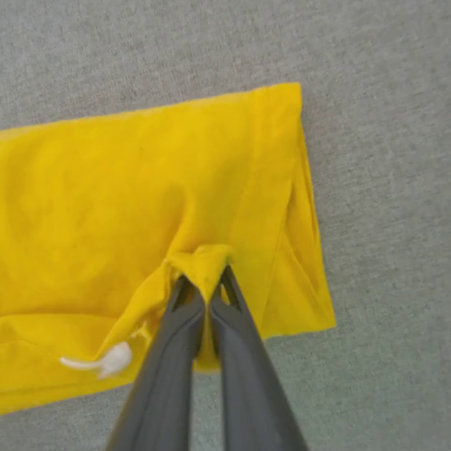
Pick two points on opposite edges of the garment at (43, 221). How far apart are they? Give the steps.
True size ≈ 10.4 cm
Endpoints: (22, 128), (84, 394)
Apparent size = √((84 − 22)² + (394 − 128)²) = 273 px
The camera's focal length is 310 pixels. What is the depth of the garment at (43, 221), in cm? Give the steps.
Distance from the camera = focal length × true size / apparent size = 310 × 10.4 / 273 = 11.8 cm
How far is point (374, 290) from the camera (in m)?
0.11
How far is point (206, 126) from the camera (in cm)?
10.2
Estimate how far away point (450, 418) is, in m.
0.11
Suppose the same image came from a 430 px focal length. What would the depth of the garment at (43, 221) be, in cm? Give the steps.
Distance from the camera = focal length × true size / apparent size = 430 × 10.4 / 273 = 16.4 cm
